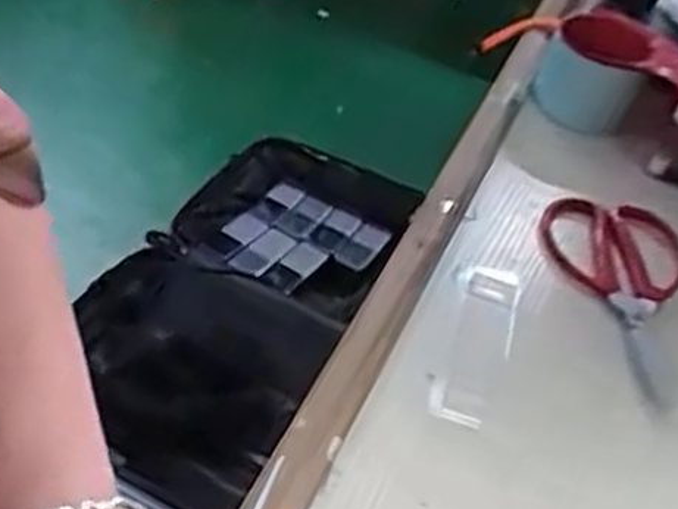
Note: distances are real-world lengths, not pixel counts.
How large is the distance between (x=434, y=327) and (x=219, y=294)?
31.49 inches

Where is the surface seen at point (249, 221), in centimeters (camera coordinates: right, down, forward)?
(-14.2, -5.2, 153.0)

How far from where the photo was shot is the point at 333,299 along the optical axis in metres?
1.46

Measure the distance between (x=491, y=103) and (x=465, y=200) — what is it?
15.0cm

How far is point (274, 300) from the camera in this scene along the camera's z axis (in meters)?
1.34

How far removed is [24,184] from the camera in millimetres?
356

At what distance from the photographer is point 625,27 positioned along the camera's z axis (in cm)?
78.7

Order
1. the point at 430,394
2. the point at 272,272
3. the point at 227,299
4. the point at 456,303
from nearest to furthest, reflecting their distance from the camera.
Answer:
the point at 430,394 < the point at 456,303 < the point at 227,299 < the point at 272,272

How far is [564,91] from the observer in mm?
795

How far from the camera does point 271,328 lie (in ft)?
4.37

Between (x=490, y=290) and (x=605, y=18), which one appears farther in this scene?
(x=605, y=18)

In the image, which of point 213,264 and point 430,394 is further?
point 213,264

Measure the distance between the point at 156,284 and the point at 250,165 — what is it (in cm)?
29.3

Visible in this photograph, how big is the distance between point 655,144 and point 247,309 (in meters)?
0.71

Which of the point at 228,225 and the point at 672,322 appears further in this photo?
the point at 228,225

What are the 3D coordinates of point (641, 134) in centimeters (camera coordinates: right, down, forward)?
(23.1, -9.2, 76.6)

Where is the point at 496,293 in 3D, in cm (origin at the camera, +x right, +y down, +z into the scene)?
(9.9, 2.5, 62.1)

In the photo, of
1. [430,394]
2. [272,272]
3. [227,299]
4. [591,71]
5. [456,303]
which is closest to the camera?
[430,394]

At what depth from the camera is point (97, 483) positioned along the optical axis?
337mm

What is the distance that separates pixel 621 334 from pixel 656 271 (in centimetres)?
10.2

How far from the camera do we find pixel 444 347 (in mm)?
577

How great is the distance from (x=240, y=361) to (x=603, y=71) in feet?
2.41

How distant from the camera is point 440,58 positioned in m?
2.04
